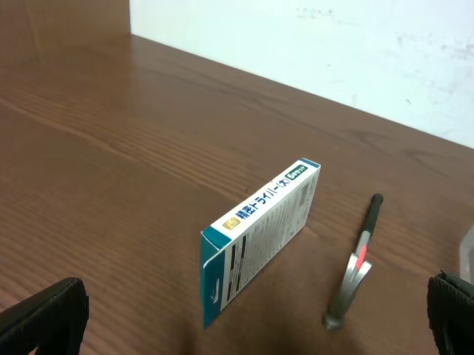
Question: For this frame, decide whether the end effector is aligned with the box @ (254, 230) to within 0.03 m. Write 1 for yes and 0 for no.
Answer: 0

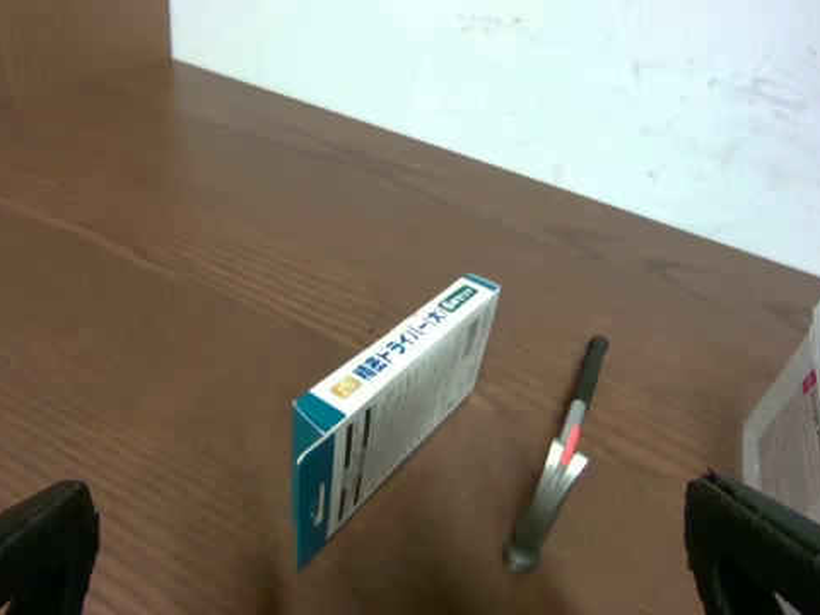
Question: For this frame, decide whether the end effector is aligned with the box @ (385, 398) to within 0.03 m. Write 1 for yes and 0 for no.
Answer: 0

